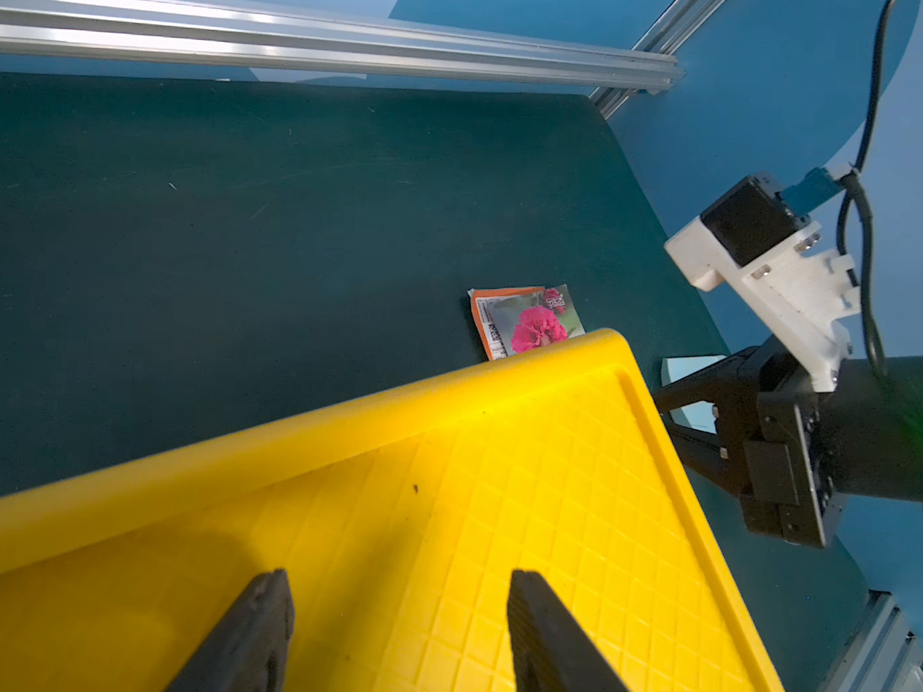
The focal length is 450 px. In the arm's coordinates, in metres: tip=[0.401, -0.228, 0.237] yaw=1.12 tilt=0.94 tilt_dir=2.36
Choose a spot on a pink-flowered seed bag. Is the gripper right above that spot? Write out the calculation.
Pink-flowered seed bag: at (534, 324)
Where the gripper would land: (364, 555)
Error right in the picture ≈ 0.241 m
Error up in the picture ≈ 0.168 m
Picture right, in the arm's axes = (cos(yaw), sin(yaw)) = (cos(1.12), sin(1.12)) = (0.436, 0.900)
Picture up, in the arm's axes = (-sin(yaw), cos(yaw)) = (-0.900, 0.436)
Move = error right × picture right + error up × picture up = 0.241 × (0.436, 0.900) + 0.168 × (-0.900, 0.436) = (-0.046, 0.290) m
New position = tip + move = (0.401, -0.228) + (-0.046, 0.290) = (0.355, 0.062) m
Distance to move = √((-0.046)² + 0.290²) = 0.294 m
Lined up (within 0.02 m)? 0.294 ≥ 0.02, so no
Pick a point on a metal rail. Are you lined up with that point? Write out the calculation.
Metal rail: at (185, 36)
Where the gripper would land: (364, 555)
Error right in the picture ≈ -0.096 m
Error up in the picture ≈ 0.316 m
Picture right, in the arm's axes = (cos(yaw), sin(yaw)) = (cos(1.12), sin(1.12)) = (0.436, 0.900)
Picture up, in the arm's axes = (-sin(yaw), cos(yaw)) = (-0.900, 0.436)
Move = error right × picture right + error up × picture up = -0.096 × (0.436, 0.900) + 0.316 × (-0.900, 0.436) = (-0.326, 0.051) m
New position = tip + move = (0.401, -0.228) + (-0.326, 0.051) = (0.075, -0.177) m
Distance to move = √((-0.326)² + 0.051²) = 0.330 m
Lined up (within 0.02 m)? 0.330 ≥ 0.02, so no
